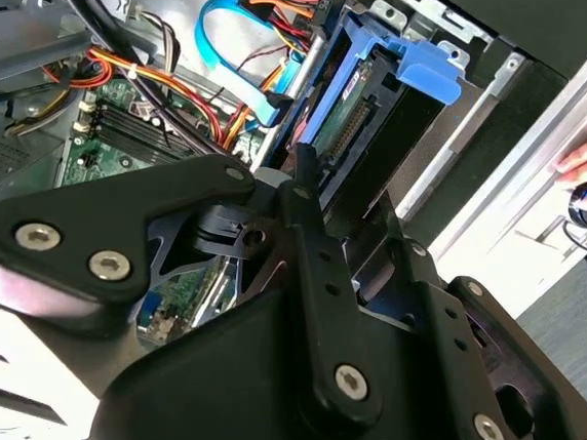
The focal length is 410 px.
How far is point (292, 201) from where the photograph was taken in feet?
0.355

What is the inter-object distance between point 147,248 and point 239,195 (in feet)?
0.112

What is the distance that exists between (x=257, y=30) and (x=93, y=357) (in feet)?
1.034

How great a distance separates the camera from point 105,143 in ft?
1.189

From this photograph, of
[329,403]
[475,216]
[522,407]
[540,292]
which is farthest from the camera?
[540,292]

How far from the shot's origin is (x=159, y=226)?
0.287ft

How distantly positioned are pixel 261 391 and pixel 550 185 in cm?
41.6

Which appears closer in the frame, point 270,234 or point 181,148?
point 270,234

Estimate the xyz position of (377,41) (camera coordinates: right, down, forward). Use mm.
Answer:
(27, -58, 129)

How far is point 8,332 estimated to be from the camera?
0.065m

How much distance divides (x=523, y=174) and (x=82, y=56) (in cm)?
40.3

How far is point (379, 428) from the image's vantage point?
0.221 feet

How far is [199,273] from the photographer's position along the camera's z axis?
445 mm

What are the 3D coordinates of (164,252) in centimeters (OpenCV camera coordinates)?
(-3.1, 0.8, 9.7)

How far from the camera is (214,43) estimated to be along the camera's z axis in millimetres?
335

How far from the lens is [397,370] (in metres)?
0.080

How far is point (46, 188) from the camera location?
1.278 feet

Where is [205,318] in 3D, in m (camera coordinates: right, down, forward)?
(-0.082, 0.092, 0.384)

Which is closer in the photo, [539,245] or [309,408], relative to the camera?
[309,408]

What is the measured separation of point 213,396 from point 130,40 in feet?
1.119

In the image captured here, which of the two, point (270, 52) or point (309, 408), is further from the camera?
point (270, 52)

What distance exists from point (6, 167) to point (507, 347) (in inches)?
14.29

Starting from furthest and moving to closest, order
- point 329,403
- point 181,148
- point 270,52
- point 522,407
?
point 181,148
point 270,52
point 522,407
point 329,403
